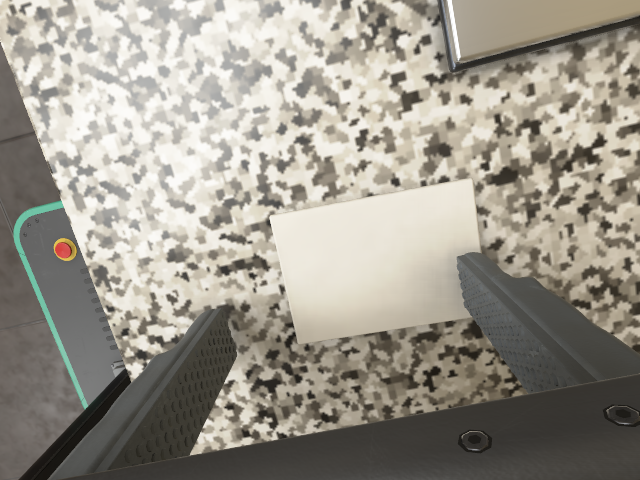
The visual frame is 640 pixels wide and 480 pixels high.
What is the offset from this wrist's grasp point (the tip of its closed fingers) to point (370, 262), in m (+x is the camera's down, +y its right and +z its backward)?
(-0.019, 0.013, -0.007)

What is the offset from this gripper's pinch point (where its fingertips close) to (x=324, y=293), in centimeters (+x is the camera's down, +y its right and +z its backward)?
(-0.5, -0.8, -1.1)

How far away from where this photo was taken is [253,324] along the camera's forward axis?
0.665 feet

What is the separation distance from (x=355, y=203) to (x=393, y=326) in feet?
0.20

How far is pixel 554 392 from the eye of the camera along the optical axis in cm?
6.7

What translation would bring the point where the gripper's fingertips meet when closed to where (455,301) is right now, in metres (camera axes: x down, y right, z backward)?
(-0.001, 0.052, -0.009)

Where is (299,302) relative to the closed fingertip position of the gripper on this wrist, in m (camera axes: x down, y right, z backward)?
(0.000, -0.019, -0.013)

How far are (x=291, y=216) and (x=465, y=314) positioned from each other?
3.59 inches

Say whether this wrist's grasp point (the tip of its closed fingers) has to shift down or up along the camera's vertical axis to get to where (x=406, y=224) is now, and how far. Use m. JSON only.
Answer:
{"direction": "up", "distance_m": 0.036}

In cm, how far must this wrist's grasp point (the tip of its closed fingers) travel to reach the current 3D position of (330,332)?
2.2

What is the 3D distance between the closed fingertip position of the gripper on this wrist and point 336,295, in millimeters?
12

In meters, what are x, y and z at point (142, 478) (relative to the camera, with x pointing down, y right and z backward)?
(0.041, -0.030, -0.072)

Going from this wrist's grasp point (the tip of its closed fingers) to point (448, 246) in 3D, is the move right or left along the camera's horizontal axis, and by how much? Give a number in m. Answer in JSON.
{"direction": "right", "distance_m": 0.047}

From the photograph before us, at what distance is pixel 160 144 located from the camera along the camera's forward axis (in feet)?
0.61

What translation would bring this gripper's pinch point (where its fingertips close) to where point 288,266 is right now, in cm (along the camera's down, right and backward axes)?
(-1.7, -2.4, -0.9)

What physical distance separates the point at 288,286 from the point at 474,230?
8.7cm

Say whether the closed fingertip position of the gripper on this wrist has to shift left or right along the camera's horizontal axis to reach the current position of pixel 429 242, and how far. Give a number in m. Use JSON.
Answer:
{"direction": "right", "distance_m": 0.039}

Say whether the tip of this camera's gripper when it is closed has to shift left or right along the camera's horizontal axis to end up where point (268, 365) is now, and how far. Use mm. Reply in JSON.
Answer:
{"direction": "left", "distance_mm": 35}

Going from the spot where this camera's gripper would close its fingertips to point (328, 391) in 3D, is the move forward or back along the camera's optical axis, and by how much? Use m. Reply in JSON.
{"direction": "forward", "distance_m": 0.026}

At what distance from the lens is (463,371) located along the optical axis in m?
0.20
